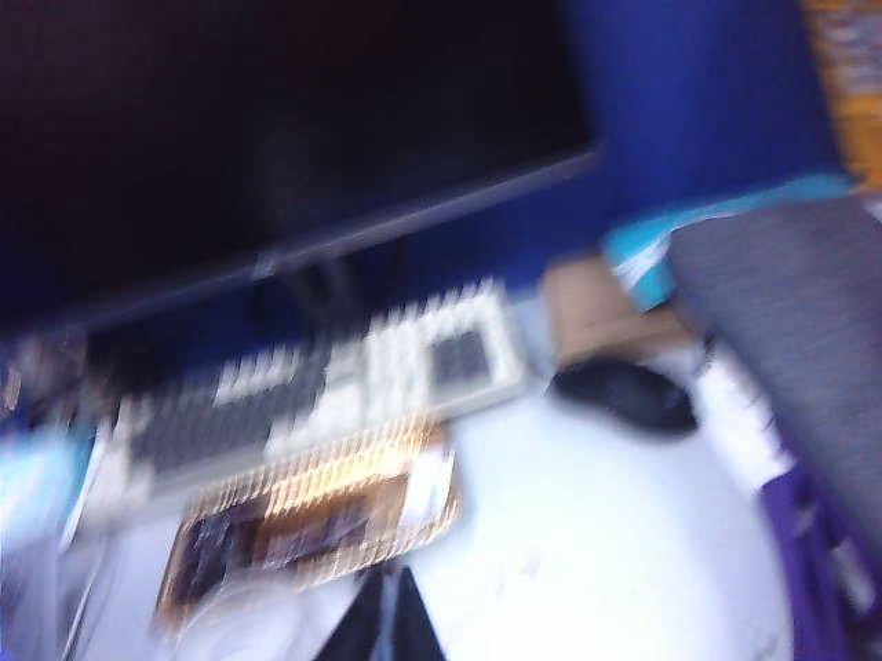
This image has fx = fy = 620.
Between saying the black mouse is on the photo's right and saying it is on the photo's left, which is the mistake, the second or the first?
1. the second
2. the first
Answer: 1.
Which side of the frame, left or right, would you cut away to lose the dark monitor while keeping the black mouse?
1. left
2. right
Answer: 1.
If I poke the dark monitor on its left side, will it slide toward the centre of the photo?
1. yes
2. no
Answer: 1.
